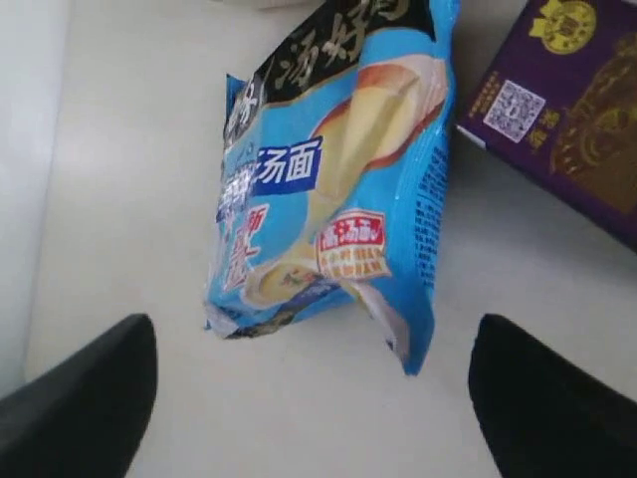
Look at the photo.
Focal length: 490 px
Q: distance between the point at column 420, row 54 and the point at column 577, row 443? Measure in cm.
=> Around 11.4 centimeters
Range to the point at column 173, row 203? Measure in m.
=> Around 0.397 meters
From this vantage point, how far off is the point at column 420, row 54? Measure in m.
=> Around 0.152 meters
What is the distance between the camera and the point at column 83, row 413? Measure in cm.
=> Around 8.5 centimeters
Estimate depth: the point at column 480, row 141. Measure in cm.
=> Around 15.3 centimeters
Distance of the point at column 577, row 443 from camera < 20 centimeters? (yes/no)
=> Yes
